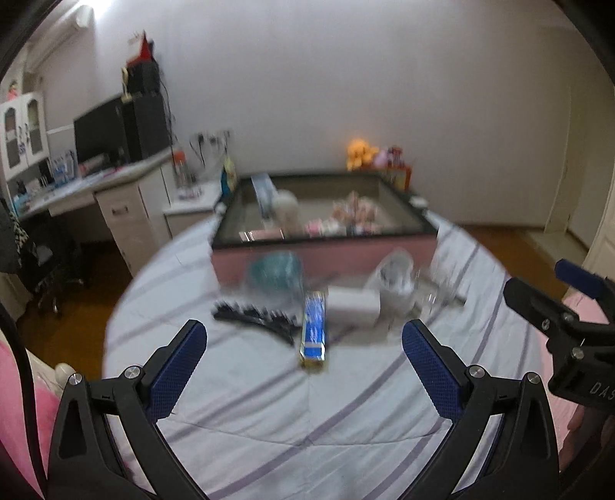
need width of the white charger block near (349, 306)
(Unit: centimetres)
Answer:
Approximately 4.7 cm.
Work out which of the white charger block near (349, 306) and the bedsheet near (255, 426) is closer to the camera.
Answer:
The bedsheet.
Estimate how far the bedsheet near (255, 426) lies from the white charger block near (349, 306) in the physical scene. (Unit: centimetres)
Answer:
Approximately 12.5 cm.
